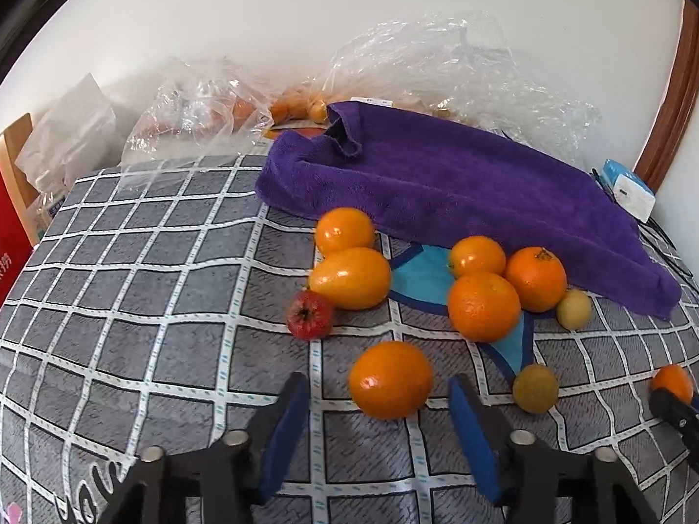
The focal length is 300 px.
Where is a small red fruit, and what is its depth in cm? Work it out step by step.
Pixel: (309, 315)
Endpoints: (300, 339), (322, 296)
Size in pixels = sqrt((322 - 300)**2 + (339 - 296)**2) = 48 px
Physical size ~ 2.2 cm
Distance from the camera = focal length * physical size / size in pixels = 300 * 2.2 / 48 = 13.8 cm
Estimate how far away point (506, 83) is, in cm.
33.3
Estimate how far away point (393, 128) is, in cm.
30.8
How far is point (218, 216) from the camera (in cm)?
18.7
